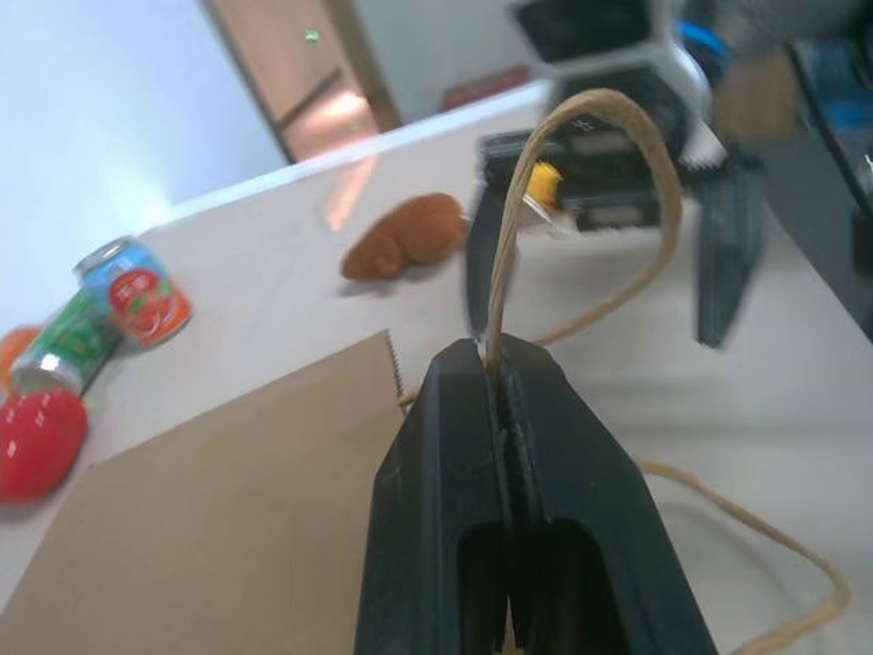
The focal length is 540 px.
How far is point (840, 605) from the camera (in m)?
0.165
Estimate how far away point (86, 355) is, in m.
0.479
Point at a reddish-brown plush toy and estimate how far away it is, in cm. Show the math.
Location: (423, 231)
Opposite edges: (391, 212), (410, 264)
Size in the image = sqrt((410 - 391)^2 + (264 - 212)^2) = 55 px
True size ≈ 4.6 cm
Depth = focal length * true size / size in the image = 540 * 4.6 / 55 = 45.2 cm
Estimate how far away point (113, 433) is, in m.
0.410
